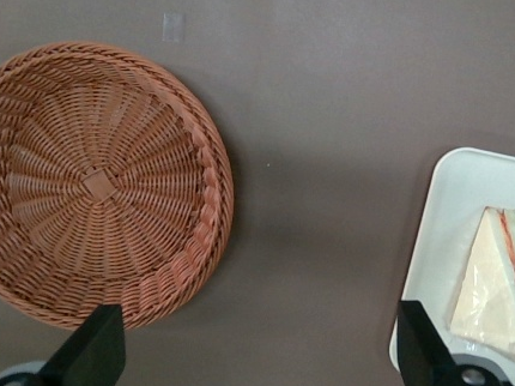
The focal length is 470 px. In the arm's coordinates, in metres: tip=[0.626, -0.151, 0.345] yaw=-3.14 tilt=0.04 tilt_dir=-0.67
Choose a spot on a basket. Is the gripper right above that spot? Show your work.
Basket: at (86, 180)
Spot straight below the gripper: (290, 143)
Gap right in the image ≈ -0.218 m
Gap up in the image ≈ -0.038 m
Image right, in the arm's axes = (cos(yaw), sin(yaw)) = (cos(-3.14), sin(-3.14)) = (-1.000, -0.002)
Image up, in the arm's axes = (-sin(yaw), cos(yaw)) = (0.002, -1.000)
Move = gap right × image right + gap up × image up = -0.218 × (-1.000, -0.002) + (-0.038) × (0.002, -1.000) = (0.218, 0.038) m
New position = tip + move = (0.626, -0.151) + (0.218, 0.038) = (0.844, -0.113) m
Distance to move = √(0.218² + 0.038²) = 0.221 m
Lined up (within 0.02 m)? 0.221 ≥ 0.02, so no
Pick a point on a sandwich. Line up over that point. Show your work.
Sandwich: at (503, 281)
Spot straight below the gripper: (290, 143)
Gap right in the image ≈ 0.218 m
Gap up in the image ≈ -0.135 m
Image right, in the arm's axes = (cos(yaw), sin(yaw)) = (cos(-3.14), sin(-3.14)) = (-1.000, -0.002)
Image up, in the arm's axes = (-sin(yaw), cos(yaw)) = (0.002, -1.000)
Move = gap right × image right + gap up × image up = 0.218 × (-1.000, -0.002) + (-0.135) × (0.002, -1.000) = (-0.218, 0.135) m
New position = tip + move = (0.626, -0.151) + (-0.218, 0.135) = (0.408, -0.016) m
Distance to move = √((-0.218)² + 0.135²) = 0.256 m
Lined up before the move (within 0.02 m)? 0.256 ≥ 0.02, so no
